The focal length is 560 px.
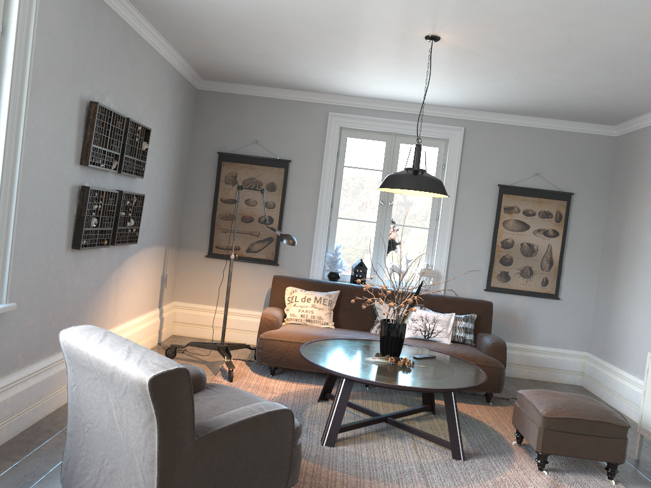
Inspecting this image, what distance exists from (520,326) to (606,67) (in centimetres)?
291

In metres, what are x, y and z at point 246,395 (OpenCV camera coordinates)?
(-0.41, 0.80, 2.91)

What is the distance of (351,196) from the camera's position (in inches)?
239

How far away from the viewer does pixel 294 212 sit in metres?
6.04

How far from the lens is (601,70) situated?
4.15 metres

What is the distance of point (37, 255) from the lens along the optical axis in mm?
3240

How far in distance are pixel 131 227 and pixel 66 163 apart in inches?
42.9

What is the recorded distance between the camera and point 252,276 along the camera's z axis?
6.07 metres

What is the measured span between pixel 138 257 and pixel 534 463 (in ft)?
11.4

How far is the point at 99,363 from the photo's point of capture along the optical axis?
2229mm

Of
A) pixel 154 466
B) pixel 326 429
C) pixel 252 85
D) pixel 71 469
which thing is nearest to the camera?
pixel 154 466

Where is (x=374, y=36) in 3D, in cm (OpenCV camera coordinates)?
(35, -144, 399)

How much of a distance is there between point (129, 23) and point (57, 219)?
160 cm

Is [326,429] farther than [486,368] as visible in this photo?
No

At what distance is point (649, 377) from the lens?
3.89 m

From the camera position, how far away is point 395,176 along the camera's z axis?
3775 mm

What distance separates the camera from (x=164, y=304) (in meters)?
5.78

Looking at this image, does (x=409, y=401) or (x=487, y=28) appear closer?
(x=487, y=28)

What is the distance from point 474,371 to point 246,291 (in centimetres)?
289

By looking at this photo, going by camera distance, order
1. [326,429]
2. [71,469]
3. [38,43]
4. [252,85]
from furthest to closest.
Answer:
[252,85] → [326,429] → [38,43] → [71,469]

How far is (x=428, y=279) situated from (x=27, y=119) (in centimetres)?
407

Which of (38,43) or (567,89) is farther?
(567,89)

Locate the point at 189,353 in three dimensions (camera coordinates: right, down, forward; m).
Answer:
(-1.29, 1.08, 5.37)
